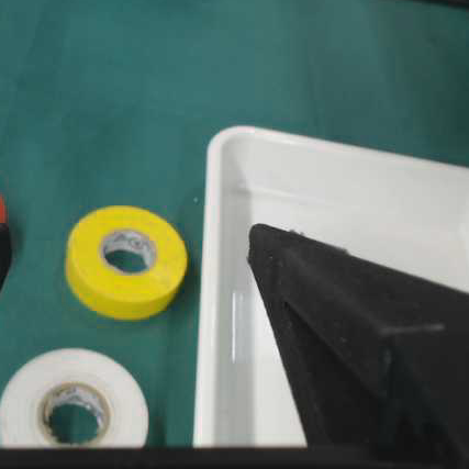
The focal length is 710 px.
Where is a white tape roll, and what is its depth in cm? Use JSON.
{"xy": [69, 376], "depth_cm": 36.6}
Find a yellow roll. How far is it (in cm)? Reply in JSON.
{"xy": [116, 293], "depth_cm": 40.6}
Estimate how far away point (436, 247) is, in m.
0.500
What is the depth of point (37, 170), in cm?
48.2
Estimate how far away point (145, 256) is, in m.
0.445
